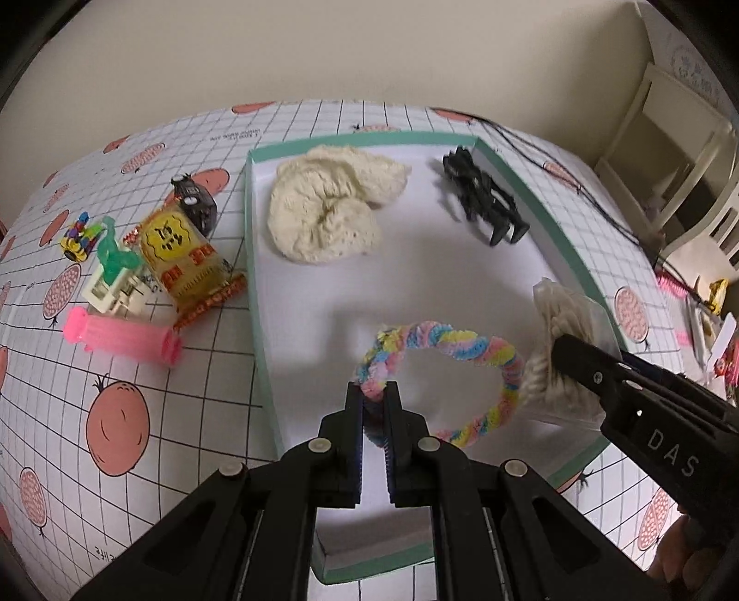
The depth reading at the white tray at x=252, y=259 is 5.8 in.
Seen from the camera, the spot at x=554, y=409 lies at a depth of 4.8 in.
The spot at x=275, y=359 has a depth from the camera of 5.9 in.
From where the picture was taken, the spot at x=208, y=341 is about 6.0 in away.
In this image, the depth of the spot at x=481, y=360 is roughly 3.9 in.
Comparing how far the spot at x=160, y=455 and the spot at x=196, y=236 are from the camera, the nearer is the spot at x=160, y=455.
